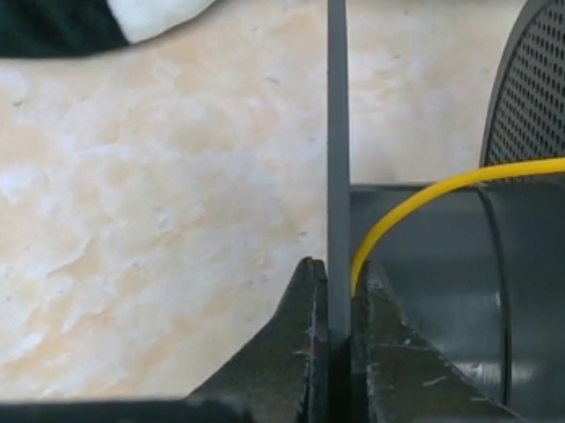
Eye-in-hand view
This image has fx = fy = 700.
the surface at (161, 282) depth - 33.2 centimeters
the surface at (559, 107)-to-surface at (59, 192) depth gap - 17.1 centimeters
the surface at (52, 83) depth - 36.9 centimeters
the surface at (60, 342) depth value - 32.5 centimeters
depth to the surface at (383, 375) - 8.8 centimeters
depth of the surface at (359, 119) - 35.5 centimeters
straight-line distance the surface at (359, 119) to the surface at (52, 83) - 15.8 centimeters
